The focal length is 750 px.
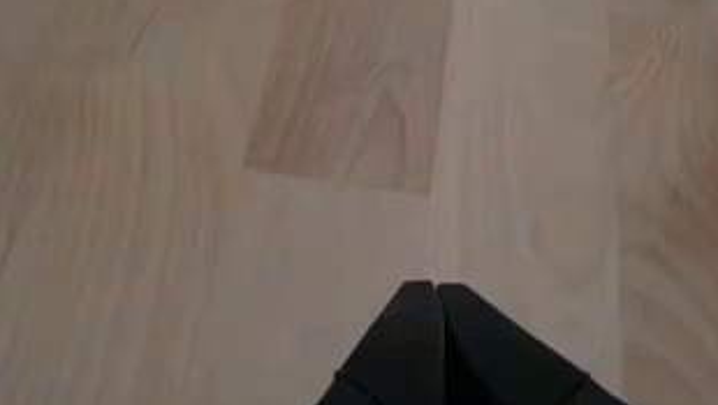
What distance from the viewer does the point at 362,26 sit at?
0.640 ft

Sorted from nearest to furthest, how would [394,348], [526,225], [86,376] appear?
1. [394,348]
2. [86,376]
3. [526,225]

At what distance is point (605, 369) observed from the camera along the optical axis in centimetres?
15.2

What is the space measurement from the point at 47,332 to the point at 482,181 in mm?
98

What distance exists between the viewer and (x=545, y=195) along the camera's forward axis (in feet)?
0.564

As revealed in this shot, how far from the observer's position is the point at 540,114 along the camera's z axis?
18.4 cm

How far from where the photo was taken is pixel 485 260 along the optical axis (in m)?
0.163

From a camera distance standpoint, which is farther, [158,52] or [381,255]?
[158,52]

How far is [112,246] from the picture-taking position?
0.525 ft

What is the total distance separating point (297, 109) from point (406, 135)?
2.7cm

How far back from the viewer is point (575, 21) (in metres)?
0.200

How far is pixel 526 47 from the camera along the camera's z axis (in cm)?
19.5

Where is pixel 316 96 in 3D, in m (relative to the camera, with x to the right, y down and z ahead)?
(-0.010, -0.026, 0.183)

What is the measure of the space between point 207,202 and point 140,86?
0.037 meters

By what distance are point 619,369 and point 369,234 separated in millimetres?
59

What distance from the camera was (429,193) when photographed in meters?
0.171

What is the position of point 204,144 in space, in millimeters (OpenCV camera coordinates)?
(-36, -13, 174)

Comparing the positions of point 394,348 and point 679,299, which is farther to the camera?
point 679,299

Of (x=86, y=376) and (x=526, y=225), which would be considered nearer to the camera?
(x=86, y=376)

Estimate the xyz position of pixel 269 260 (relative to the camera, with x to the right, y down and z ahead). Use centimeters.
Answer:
(-1.9, 1.2, 16.0)

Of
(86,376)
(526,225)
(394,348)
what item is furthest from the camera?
(526,225)

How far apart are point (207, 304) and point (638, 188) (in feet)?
0.332

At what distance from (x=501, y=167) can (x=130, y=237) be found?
0.278ft
